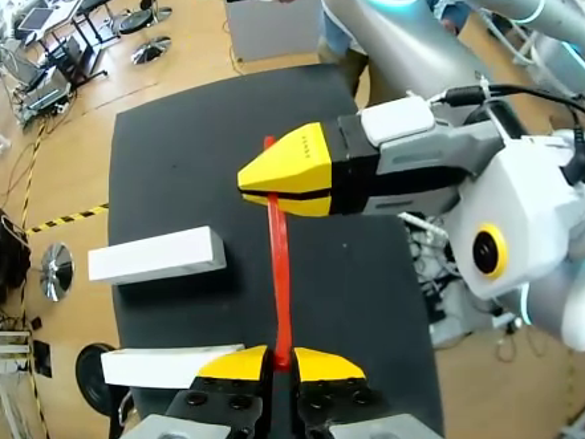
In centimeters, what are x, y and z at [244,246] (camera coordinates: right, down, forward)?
(-10.1, 5.6, 58.8)

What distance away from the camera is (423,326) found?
21.07 inches

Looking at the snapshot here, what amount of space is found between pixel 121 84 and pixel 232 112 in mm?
1808

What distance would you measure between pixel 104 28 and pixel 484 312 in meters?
3.978

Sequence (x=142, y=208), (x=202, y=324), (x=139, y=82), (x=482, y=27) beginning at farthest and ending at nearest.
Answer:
1. (x=482, y=27)
2. (x=139, y=82)
3. (x=142, y=208)
4. (x=202, y=324)

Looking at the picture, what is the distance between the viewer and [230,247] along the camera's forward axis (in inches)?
23.09

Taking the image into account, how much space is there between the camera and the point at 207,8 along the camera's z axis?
2.079 meters

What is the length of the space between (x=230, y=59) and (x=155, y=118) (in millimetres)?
1414

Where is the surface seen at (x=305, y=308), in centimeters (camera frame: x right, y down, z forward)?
(2.7, 18.0, 54.9)

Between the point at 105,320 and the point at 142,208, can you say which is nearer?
the point at 142,208

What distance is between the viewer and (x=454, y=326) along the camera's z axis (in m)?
1.112

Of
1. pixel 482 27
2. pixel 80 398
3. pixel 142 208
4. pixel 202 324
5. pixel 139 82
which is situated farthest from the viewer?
pixel 482 27

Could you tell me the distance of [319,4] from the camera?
4.469ft

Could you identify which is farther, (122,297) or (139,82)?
(139,82)

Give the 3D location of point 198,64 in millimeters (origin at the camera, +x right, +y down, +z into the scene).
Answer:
(-692, -1167, 1785)

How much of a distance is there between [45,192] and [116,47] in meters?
1.575

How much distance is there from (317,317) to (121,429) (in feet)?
2.438

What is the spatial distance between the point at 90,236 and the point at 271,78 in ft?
4.664

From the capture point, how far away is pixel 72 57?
1675mm

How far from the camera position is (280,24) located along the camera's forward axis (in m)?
1.482

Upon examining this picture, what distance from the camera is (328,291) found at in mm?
560

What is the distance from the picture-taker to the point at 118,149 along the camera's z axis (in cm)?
66.5

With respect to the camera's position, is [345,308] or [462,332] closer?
[345,308]
